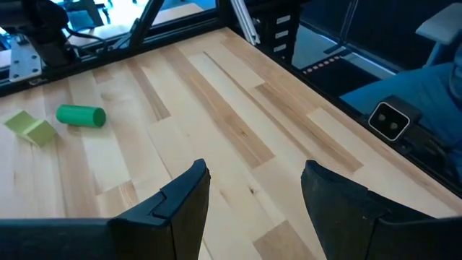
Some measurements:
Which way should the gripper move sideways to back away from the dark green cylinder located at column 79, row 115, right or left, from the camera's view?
Right

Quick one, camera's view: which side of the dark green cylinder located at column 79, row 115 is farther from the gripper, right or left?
Left

